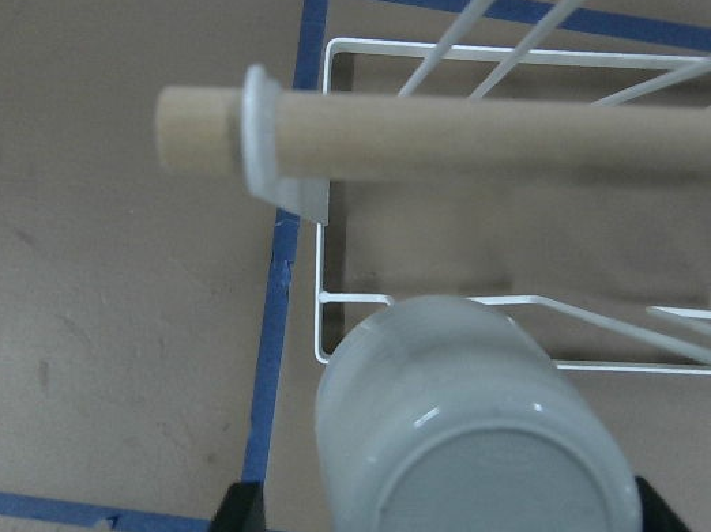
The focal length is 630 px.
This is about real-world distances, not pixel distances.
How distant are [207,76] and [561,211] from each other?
16.0cm

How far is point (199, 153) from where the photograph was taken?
0.096 meters

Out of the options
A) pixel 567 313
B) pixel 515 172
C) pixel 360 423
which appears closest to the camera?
pixel 515 172

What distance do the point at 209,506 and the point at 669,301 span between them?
21.6 cm

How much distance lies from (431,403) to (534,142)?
50 mm

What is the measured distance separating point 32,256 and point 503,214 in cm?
20.0

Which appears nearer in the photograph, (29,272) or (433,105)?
(433,105)

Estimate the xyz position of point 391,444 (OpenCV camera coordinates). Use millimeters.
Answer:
(6, 32, 113)

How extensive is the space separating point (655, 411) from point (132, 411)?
22.4 centimetres

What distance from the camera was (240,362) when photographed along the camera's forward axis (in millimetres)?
272

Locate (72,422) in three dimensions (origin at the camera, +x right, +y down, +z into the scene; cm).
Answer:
(-12.0, 6.7, 27.5)

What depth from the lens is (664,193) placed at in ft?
0.888

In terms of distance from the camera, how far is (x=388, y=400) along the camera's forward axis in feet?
0.412

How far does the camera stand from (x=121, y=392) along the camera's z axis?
27.4 centimetres

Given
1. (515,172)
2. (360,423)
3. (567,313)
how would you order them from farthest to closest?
(567,313) > (360,423) > (515,172)

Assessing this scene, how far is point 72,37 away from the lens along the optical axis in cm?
27.2

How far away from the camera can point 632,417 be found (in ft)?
0.877

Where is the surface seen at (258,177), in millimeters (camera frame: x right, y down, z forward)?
(-15, -13, 96)

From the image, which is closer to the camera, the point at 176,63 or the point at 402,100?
the point at 402,100

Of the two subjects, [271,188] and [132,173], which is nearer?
[271,188]

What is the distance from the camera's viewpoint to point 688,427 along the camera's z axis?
0.875ft

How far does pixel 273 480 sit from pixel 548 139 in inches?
8.72

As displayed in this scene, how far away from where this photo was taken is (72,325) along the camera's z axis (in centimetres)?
27.4
